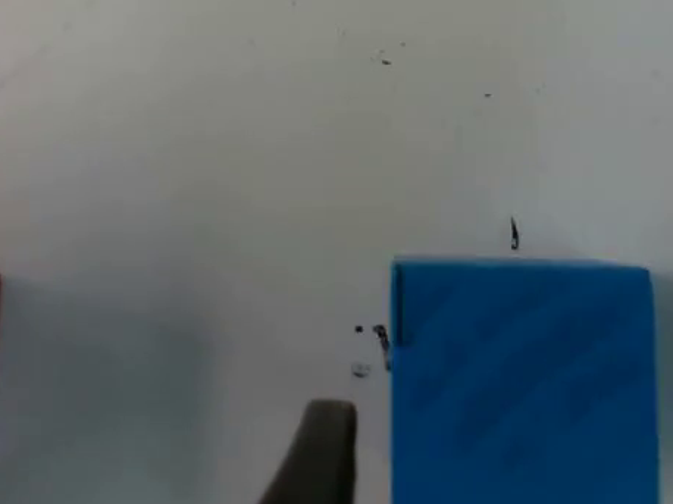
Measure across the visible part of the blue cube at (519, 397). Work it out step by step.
Physical size ≈ 4.9 cm
Edge pixels: (393, 397), (656, 397)
Size in the image = 656 - 393 = 263 px
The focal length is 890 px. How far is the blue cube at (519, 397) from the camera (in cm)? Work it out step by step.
Depth = focal length * physical size / size in the image = 890 * 4.9 / 263 = 16.6 cm
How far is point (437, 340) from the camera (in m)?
0.172
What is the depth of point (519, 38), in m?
0.225
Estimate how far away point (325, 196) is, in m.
0.227
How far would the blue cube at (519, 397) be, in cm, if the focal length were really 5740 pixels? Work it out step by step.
Depth = focal length * physical size / size in the image = 5740 * 4.9 / 263 = 106.9 cm
